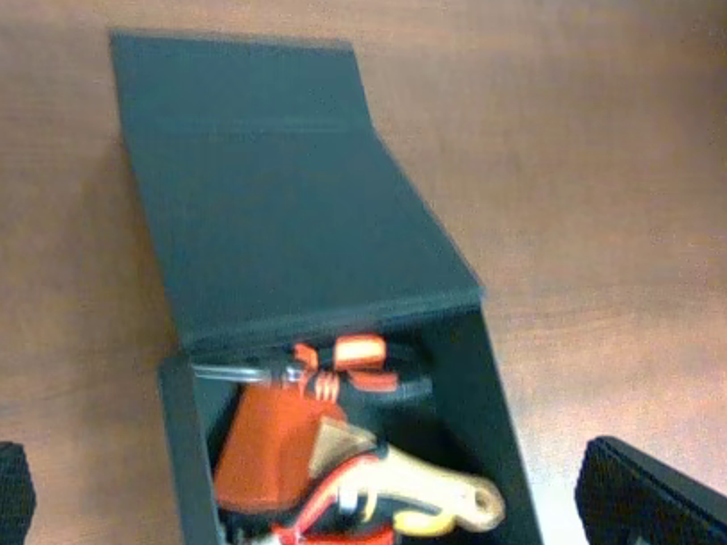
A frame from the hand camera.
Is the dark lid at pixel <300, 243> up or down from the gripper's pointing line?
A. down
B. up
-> A
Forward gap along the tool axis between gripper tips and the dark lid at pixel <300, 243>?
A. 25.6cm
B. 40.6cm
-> A
